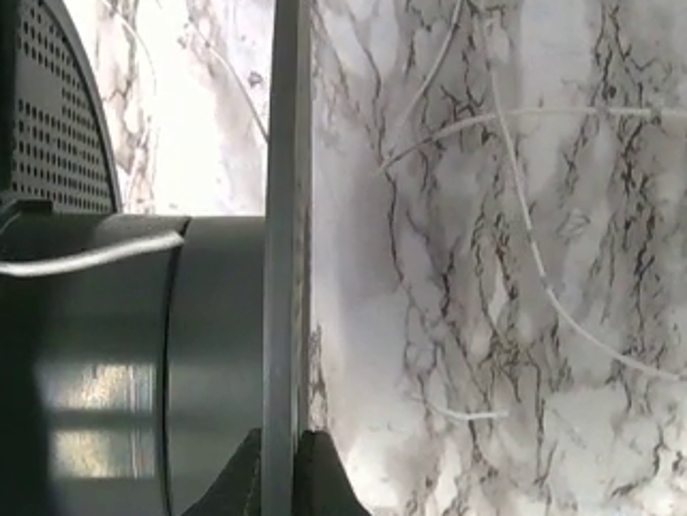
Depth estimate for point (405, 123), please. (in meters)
Roughly 0.312 m
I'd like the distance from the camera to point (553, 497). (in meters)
Roughly 0.295 m
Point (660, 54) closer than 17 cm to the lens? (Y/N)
N
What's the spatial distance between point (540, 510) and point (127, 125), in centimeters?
Roughly 25.3 cm
